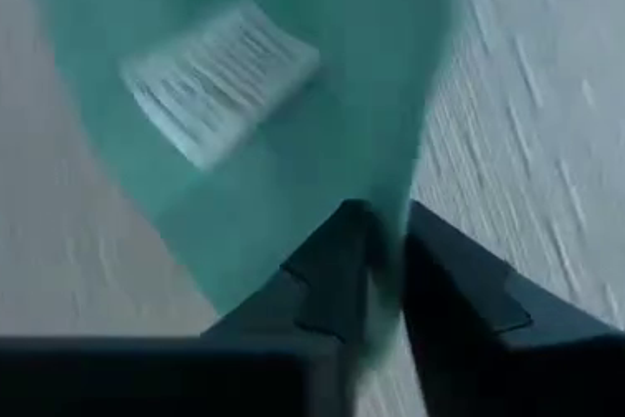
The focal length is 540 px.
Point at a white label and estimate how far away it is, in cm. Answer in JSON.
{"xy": [219, 78], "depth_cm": 23.6}
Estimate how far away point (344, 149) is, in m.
0.232
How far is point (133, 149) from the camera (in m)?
0.239
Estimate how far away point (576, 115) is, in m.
0.228
